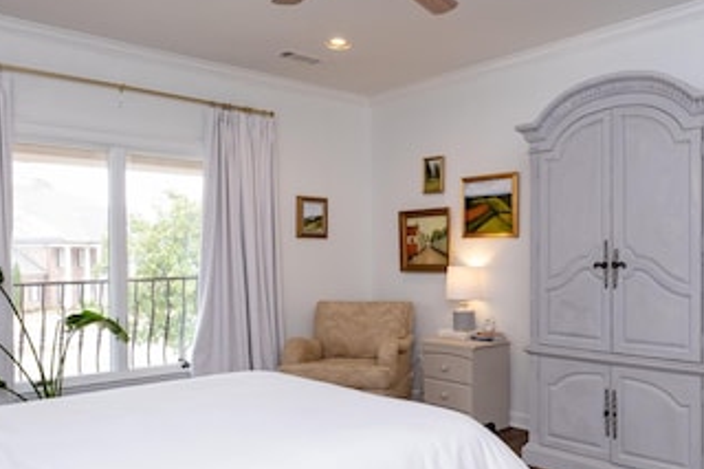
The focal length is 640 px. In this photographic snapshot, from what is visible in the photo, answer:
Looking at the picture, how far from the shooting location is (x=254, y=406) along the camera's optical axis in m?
2.40

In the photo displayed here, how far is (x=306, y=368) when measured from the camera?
15.0 ft

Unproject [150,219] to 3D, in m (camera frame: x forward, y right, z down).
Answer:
(4.91, -1.38, -0.10)

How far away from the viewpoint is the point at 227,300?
493 centimetres

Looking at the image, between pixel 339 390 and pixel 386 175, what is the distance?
3.31 meters

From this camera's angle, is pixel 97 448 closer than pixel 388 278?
Yes

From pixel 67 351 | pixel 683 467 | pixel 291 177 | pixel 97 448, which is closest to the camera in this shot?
pixel 97 448

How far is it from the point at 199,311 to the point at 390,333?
4.57 ft

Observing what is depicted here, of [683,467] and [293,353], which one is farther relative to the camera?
[293,353]

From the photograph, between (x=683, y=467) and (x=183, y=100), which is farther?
(x=183, y=100)

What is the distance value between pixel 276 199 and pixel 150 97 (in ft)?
3.66

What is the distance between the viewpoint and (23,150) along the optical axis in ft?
14.8

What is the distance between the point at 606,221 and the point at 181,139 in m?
3.12

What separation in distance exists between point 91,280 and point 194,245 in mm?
709

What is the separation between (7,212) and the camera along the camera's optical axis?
4315 millimetres

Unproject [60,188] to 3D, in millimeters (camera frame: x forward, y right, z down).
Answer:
(4628, -1840, -288)

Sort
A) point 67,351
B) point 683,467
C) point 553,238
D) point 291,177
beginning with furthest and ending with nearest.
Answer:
point 291,177 → point 67,351 → point 553,238 → point 683,467

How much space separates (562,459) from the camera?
350 centimetres

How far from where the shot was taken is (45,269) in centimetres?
455

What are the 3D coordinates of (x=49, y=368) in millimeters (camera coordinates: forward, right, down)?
(4471, -1865, 866)

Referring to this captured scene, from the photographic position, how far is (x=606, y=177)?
3.32 metres

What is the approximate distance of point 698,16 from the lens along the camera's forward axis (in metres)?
3.46

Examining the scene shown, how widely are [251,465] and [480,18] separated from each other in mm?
3064
